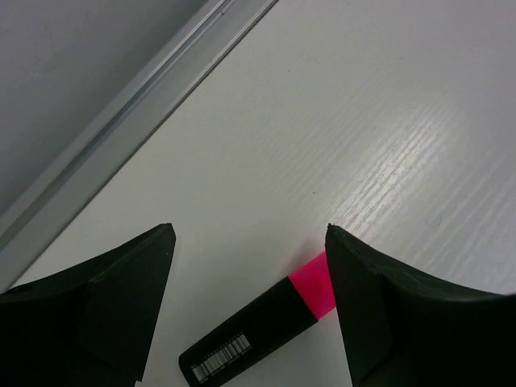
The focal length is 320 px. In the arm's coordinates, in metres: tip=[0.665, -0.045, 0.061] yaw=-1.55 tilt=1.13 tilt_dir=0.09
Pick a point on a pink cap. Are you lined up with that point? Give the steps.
Pink cap: at (310, 281)
Spot straight below the gripper: (256, 240)
Gap right in the image ≈ 0.029 m
Gap up in the image ≈ -0.023 m
Image right, in the arm's axes = (cos(yaw), sin(yaw)) = (cos(-1.55), sin(-1.55)) = (0.021, -1.000)
Image up, in the arm's axes = (-sin(yaw), cos(yaw)) = (1.000, 0.021)
Move = gap right × image right + gap up × image up = 0.029 × (0.021, -1.000) + (-0.023) × (1.000, 0.021) = (-0.022, -0.029) m
New position = tip + move = (0.665, -0.045) + (-0.022, -0.029) = (0.643, -0.074) m
Distance to move = √((-0.022)² + (-0.029)²) = 0.036 m
Lined up (within 0.02 m)? 0.036 ≥ 0.02, so no
